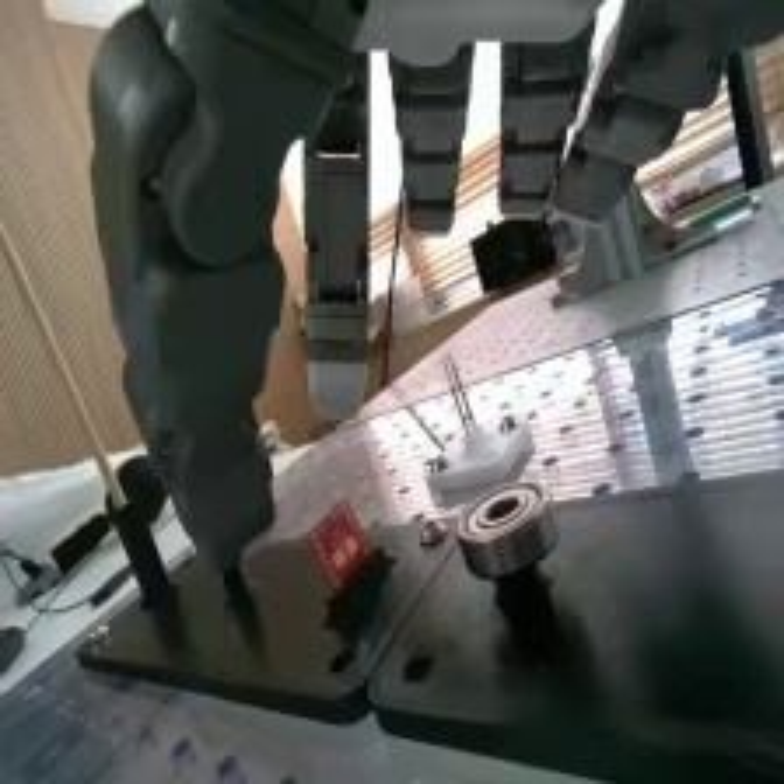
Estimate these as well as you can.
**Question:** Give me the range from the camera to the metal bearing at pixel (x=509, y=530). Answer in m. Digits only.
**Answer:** 0.109

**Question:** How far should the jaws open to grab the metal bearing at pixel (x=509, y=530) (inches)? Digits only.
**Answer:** 0.8

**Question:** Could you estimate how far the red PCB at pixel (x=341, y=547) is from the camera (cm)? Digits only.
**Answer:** 15.4

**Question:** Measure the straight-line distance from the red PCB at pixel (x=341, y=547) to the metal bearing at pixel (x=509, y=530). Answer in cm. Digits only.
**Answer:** 6.4

